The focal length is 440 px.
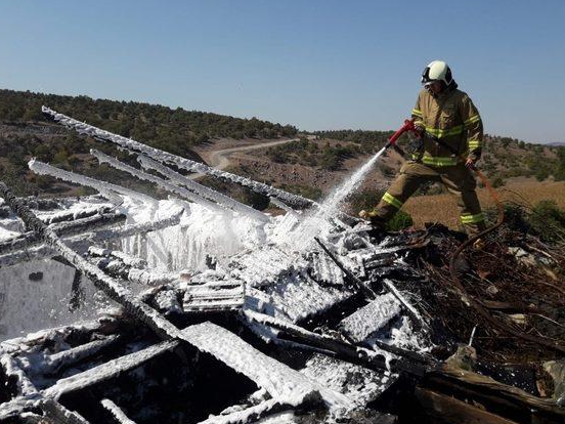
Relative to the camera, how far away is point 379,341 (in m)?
2.65

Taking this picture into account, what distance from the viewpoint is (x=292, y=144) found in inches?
1524

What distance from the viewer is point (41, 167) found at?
4.82m

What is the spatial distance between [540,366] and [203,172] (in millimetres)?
3265

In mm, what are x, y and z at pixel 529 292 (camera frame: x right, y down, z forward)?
(2001, 650, 3570)

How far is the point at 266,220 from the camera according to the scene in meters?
4.39

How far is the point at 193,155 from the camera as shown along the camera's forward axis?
3068cm

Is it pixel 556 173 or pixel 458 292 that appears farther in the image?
pixel 556 173

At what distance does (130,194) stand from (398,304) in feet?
11.2

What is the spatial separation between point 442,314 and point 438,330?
0.20 meters

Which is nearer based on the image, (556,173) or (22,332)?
(22,332)

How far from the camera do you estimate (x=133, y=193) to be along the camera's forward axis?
5200mm

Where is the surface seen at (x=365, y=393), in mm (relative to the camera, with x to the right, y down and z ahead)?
(411, 894, 2185)

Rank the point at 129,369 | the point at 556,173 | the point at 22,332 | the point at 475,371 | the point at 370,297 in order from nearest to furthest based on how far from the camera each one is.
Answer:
the point at 129,369
the point at 475,371
the point at 370,297
the point at 22,332
the point at 556,173

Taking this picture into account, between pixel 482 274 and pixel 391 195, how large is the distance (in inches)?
54.7

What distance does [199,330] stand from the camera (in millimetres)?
2329

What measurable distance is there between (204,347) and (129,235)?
232cm

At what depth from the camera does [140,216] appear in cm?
457

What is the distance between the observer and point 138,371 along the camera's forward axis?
205 cm

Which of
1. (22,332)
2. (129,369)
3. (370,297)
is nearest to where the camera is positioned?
(129,369)

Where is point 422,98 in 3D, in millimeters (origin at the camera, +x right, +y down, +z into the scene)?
(1585, -1284, 4965)

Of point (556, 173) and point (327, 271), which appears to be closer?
point (327, 271)

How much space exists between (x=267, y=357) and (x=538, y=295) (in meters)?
2.51
